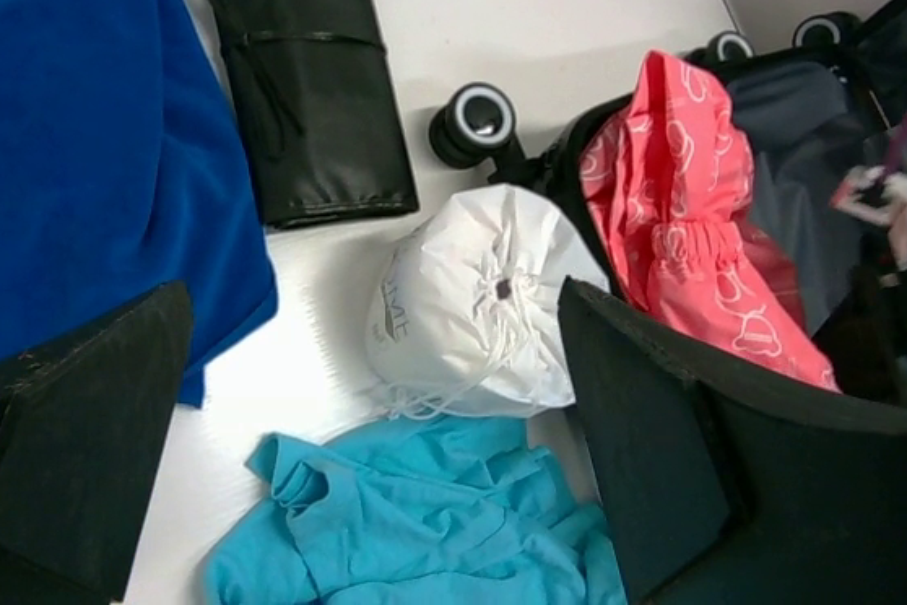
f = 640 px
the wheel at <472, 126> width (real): 2.7 inches
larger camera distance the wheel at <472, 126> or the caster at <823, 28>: the caster
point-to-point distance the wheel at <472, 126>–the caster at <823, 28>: 19.2 inches
